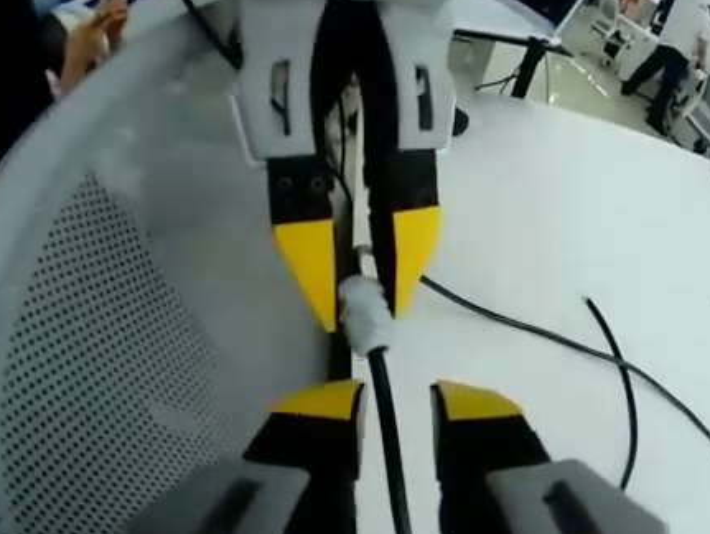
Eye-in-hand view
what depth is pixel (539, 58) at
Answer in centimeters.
55.5 cm.
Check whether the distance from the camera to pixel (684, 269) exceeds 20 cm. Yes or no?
Yes.
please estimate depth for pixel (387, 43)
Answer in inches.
4.1 in.
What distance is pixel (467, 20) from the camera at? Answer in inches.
15.5 in.
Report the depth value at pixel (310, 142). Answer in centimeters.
10.6 cm.
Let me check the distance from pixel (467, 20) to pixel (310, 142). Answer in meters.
0.460 m.
